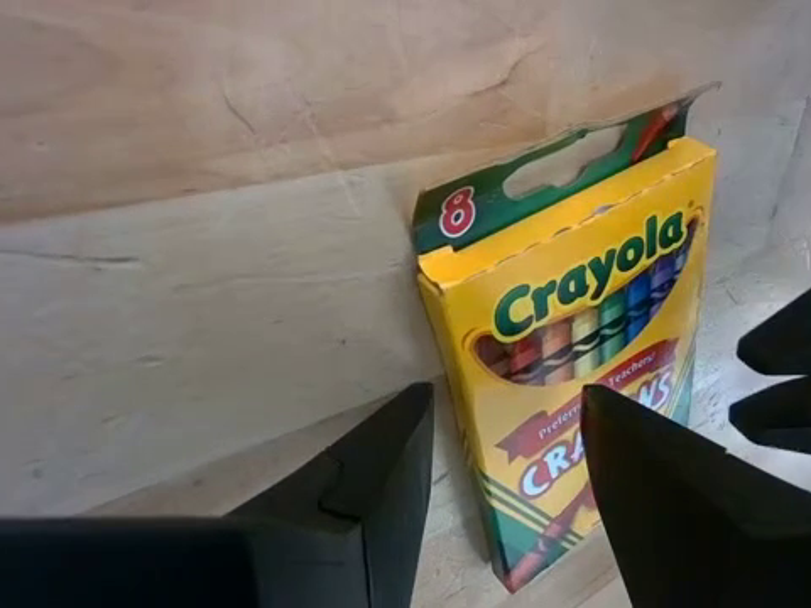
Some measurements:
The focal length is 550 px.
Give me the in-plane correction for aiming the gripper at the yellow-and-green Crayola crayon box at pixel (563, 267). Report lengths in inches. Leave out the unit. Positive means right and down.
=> +0.4, -1.1
